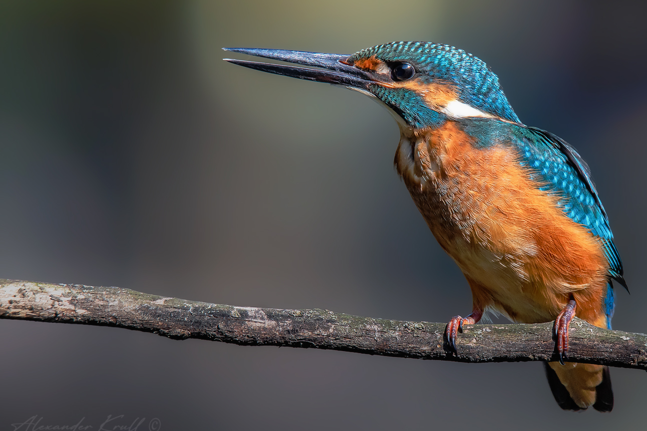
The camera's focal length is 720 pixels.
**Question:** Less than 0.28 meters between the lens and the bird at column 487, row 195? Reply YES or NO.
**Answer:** YES

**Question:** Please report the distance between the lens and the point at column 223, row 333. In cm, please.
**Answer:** 17.6 centimeters

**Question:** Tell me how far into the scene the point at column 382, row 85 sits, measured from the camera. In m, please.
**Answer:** 0.217 meters

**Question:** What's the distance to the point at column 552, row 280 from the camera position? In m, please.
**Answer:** 0.207 meters

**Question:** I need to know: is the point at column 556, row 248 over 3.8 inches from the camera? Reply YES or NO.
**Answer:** YES

